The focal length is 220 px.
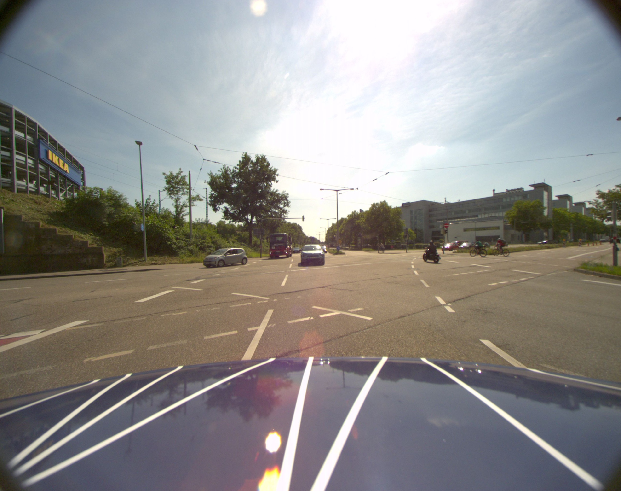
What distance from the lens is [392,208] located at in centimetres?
6977

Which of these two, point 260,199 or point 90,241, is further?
point 260,199

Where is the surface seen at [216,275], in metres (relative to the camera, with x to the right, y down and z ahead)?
(-5.40, 1.55, 12.34)

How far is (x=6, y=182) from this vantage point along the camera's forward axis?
3994 centimetres

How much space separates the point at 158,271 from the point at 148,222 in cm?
771

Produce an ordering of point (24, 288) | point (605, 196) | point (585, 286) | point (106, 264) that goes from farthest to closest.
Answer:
point (605, 196) > point (106, 264) > point (24, 288) > point (585, 286)

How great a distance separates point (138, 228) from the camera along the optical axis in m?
20.3

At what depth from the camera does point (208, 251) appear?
2298cm

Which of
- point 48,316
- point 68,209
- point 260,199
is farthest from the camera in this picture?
point 260,199

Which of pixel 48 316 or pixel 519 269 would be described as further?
pixel 519 269

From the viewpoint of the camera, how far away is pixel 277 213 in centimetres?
4765

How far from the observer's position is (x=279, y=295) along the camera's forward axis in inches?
285

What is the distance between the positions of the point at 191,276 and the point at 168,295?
505cm

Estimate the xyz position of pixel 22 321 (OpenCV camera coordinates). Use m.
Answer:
(-6.80, 1.73, 5.13)

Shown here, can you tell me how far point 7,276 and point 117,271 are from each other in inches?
225

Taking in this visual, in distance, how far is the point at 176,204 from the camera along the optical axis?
1163 inches

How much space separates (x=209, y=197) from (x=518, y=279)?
51.5m

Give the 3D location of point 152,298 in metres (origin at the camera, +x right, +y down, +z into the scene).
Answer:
(-5.17, 1.64, 7.06)

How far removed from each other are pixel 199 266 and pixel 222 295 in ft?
42.5

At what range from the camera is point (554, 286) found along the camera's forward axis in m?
7.61

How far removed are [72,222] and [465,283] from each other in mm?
27500

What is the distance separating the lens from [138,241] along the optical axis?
65.4 feet

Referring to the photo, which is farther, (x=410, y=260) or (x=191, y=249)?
(x=191, y=249)
